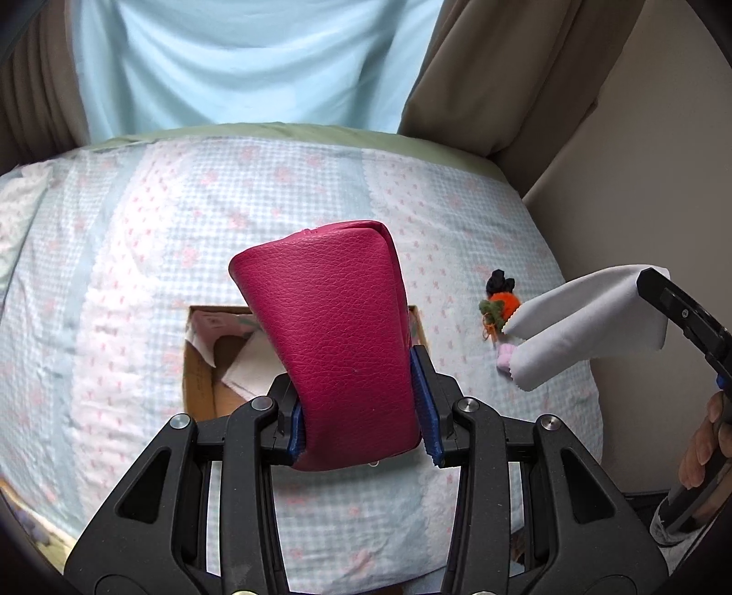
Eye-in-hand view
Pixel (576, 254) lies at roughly 75.2 cm from the camera.
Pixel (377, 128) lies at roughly 95.9 cm from the camera.
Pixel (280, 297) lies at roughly 8.7 cm from the camera.
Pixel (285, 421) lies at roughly 7.4 cm from the camera.
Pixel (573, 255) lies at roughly 76.2 cm from the camera.
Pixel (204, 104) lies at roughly 71.8 cm from the camera.
